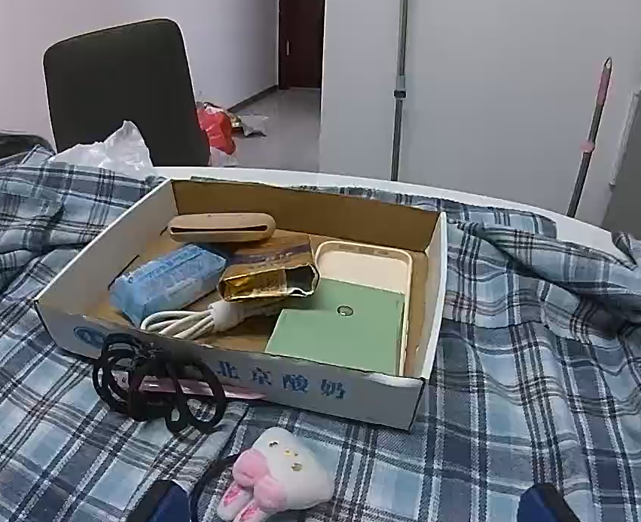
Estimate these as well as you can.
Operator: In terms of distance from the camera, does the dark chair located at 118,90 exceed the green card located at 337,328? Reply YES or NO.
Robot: YES
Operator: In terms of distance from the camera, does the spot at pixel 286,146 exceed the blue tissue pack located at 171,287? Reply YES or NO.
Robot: YES
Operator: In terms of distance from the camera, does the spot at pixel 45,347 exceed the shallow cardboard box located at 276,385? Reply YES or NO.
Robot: YES
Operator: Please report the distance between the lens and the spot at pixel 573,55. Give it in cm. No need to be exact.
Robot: 109
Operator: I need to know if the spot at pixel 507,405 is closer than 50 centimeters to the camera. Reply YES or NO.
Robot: YES
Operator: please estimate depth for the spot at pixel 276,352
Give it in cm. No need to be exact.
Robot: 24
